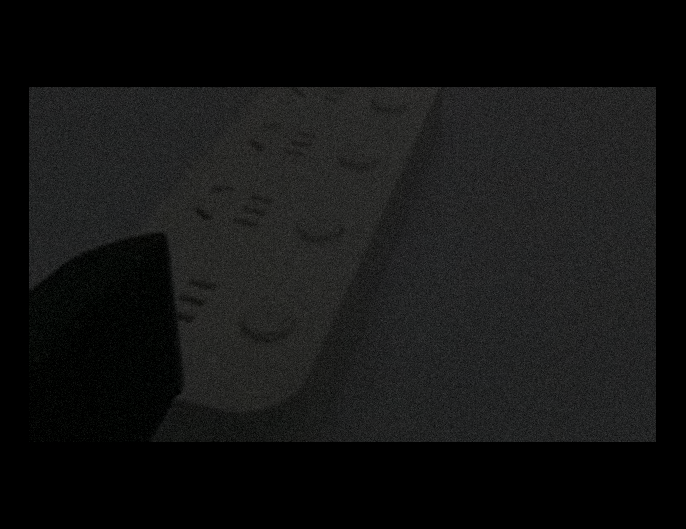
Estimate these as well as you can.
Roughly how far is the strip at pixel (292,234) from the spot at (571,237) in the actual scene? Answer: around 12 cm
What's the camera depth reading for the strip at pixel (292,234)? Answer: around 23 cm
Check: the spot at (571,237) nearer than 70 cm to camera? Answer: yes
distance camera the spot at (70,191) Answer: around 29 cm
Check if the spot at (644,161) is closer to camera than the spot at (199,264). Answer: no
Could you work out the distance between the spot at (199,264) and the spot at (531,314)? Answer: around 12 cm
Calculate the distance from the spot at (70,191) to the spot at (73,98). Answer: around 7 cm
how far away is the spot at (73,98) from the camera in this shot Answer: around 34 cm
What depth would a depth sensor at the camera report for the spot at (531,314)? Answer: around 25 cm
